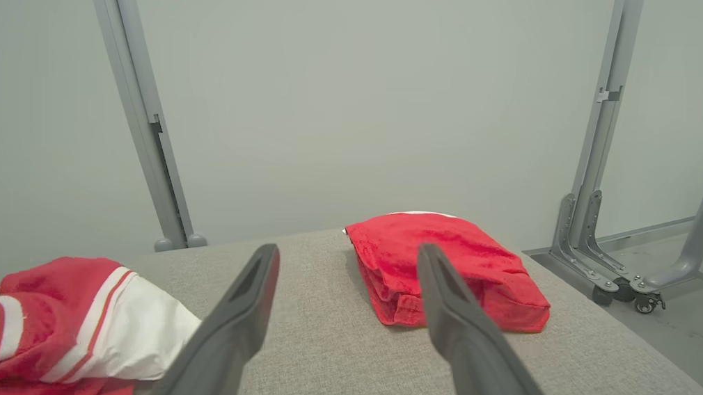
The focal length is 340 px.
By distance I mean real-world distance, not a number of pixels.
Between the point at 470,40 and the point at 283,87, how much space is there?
16.03 inches

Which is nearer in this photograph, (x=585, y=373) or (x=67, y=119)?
(x=585, y=373)

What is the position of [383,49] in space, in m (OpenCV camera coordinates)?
(0.066, -0.303, 0.726)

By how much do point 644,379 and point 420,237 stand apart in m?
0.200

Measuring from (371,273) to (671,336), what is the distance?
81.5 cm

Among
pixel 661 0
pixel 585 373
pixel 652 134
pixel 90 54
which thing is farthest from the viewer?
pixel 652 134

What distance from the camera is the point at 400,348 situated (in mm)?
262

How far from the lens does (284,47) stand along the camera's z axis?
68.6 centimetres

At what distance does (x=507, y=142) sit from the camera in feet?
2.833

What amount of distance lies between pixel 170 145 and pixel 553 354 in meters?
0.725

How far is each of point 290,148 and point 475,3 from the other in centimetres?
48.3

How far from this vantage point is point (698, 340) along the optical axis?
69.3 centimetres

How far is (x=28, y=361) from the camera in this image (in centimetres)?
18.5

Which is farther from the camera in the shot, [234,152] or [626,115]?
[626,115]

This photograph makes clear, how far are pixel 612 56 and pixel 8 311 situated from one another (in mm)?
1103

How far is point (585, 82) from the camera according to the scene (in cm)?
84.1

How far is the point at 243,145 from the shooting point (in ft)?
2.405

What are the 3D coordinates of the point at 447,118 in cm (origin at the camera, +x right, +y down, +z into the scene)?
(21.9, -18.1, 80.8)

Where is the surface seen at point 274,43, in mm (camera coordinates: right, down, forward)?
(-149, -297, 679)

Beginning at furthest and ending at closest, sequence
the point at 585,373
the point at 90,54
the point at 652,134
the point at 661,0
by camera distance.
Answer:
the point at 652,134
the point at 661,0
the point at 90,54
the point at 585,373

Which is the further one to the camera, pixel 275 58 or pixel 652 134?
pixel 652 134

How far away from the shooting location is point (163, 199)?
73.9 cm

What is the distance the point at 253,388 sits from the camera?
228mm
